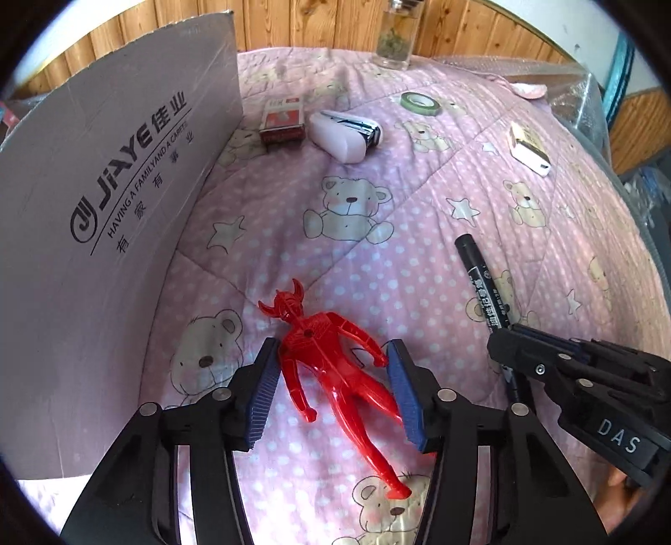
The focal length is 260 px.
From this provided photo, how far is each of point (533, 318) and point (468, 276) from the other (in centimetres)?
6.1

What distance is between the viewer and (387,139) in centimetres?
20.8

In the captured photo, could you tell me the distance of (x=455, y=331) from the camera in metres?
0.133

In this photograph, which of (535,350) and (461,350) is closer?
(535,350)

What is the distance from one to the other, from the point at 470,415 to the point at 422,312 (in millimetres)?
77

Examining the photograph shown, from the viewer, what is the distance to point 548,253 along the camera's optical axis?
0.165 meters

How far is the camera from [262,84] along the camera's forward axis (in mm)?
259

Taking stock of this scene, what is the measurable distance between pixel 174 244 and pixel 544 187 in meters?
0.365

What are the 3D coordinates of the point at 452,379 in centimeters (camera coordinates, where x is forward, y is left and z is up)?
(12.0, -6.4, -5.4)

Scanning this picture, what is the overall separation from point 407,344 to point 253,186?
14.5 centimetres

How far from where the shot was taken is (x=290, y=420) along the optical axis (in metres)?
0.108

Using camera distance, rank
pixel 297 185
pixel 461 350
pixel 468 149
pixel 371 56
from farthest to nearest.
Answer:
pixel 371 56, pixel 468 149, pixel 297 185, pixel 461 350

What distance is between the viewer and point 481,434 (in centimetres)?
6.1

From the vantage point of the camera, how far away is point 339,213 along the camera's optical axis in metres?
0.163

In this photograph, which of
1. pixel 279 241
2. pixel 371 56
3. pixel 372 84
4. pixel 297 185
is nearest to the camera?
pixel 279 241

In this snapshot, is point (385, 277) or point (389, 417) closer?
point (389, 417)

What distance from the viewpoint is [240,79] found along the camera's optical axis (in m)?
0.275

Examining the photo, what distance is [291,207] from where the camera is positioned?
15.9 centimetres

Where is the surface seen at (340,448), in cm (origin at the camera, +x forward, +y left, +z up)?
(10.3, -0.4, -8.0)

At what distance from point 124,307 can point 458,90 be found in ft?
1.674

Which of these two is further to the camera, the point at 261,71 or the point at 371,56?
the point at 371,56

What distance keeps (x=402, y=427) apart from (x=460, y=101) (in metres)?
0.412

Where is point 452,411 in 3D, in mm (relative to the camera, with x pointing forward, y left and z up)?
(67, -38, -42)
